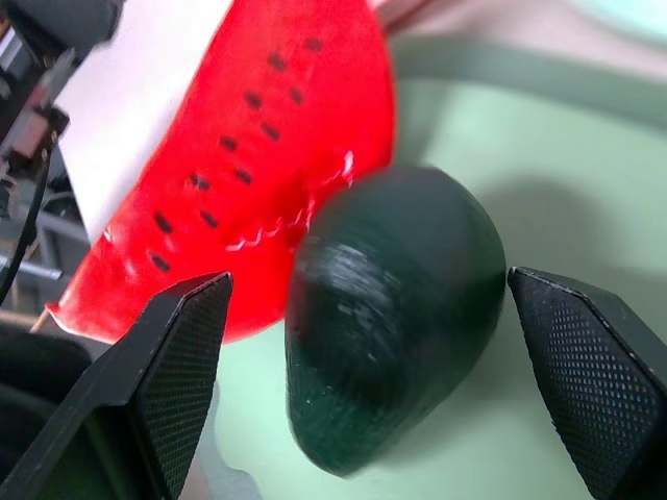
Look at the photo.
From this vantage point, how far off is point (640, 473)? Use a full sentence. Measured from the camera, point (640, 473) is 6.1cm away.
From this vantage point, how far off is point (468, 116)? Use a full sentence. Measured from the camera, point (468, 116) is 15.0cm away.
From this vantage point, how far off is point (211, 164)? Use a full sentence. Measured from the camera, point (211, 164) is 13.3cm away.
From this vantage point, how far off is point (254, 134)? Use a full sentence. Measured from the camera, point (254, 134) is 13.5cm away.
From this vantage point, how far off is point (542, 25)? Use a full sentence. Measured from the camera, point (542, 25) is 14.7cm away.
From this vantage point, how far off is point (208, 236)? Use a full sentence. Measured from the camera, point (208, 236) is 13.5cm away.
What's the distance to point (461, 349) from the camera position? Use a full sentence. The estimated depth of point (461, 349) from the camera is 9.2cm.
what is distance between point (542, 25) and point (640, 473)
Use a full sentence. distance from point (542, 25) to point (640, 473) is roughly 14.6cm
